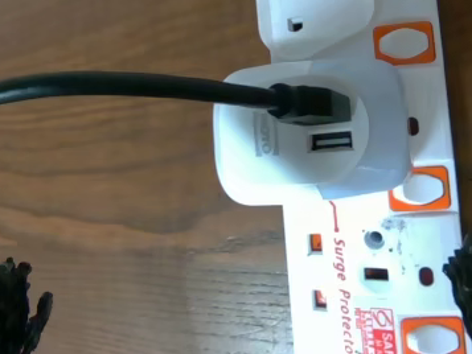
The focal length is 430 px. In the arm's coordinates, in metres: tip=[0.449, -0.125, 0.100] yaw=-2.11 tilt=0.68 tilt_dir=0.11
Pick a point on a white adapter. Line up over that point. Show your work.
White adapter: pixel (356, 173)
Going straight down, the gripper lands at: (318, 236)
Gap right in the picture: about 0.021 m
Gap up in the picture: about 0.025 m
Picture right, in the arm's axes = (cos(yaw), sin(yaw)) = (cos(-2.11), sin(-2.11)) = (-0.513, -0.858)
Picture up, in the arm's axes = (-sin(yaw), cos(yaw)) = (0.858, -0.513)
Move = gap right * picture right + gap up * picture up = 0.021 * (-0.513, -0.858) + 0.025 * (0.858, -0.513) = (0.011, -0.031) m
Target = tip + move = (0.449, -0.125) + (0.011, -0.031) = (0.460, -0.156) m
Distance to move = sqrt(0.011^2 + (-0.031)^2) = 0.033 m
Lined up before moving (within 0.02 m)? 0.033 >= 0.02, so no
